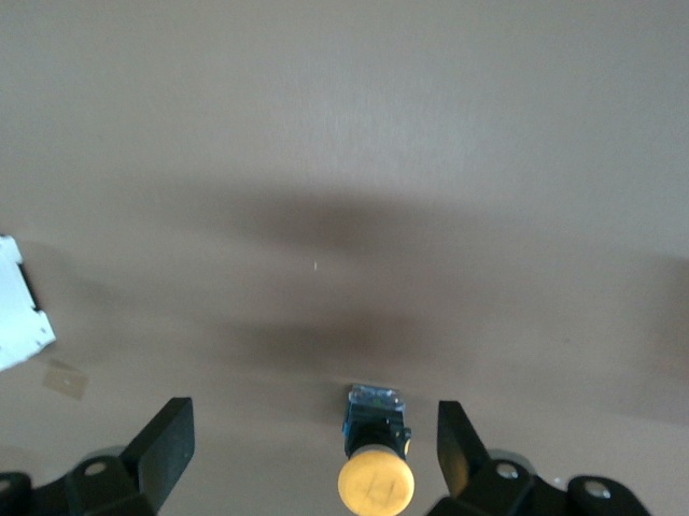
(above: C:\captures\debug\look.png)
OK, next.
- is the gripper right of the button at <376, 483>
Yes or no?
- no
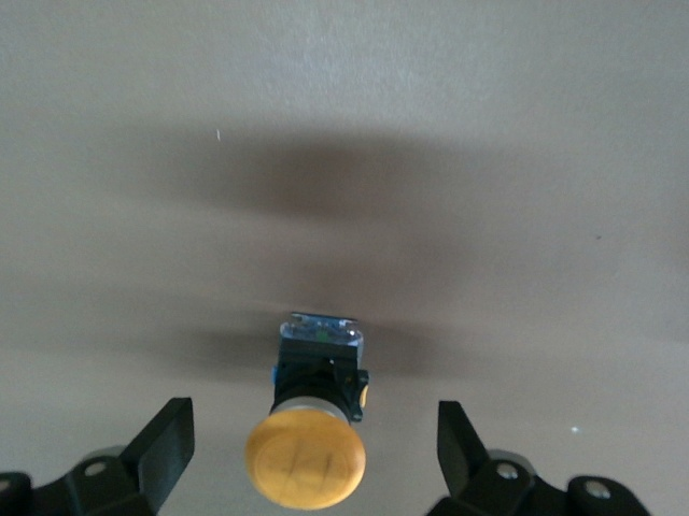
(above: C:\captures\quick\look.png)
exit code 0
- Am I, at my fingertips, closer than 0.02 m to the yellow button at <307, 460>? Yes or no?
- no
